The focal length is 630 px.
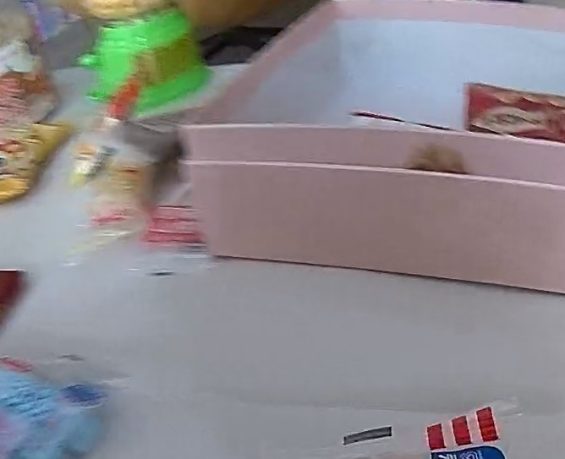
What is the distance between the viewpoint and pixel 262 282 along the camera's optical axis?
0.272 m

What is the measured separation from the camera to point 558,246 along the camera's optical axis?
0.732 feet

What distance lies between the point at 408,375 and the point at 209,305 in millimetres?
92

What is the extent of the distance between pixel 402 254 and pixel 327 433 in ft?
0.278

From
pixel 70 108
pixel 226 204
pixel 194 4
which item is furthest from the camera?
pixel 194 4

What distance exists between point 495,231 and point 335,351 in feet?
0.249

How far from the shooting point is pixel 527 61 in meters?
0.371

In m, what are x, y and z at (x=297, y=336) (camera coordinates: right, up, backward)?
(0.006, -0.041, -0.241)

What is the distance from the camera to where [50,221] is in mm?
353

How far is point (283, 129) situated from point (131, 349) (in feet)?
0.348

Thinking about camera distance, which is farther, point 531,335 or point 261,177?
point 261,177

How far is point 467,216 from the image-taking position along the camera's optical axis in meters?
0.232

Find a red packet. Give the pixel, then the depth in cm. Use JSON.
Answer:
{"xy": [531, 116], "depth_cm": 33.2}

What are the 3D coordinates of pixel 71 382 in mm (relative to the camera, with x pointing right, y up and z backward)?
(-88, -58, -243)

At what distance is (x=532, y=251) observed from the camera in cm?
22.9

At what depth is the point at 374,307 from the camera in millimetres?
247

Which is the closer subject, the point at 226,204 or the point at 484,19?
the point at 226,204

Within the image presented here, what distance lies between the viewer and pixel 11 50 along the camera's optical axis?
44.2 centimetres
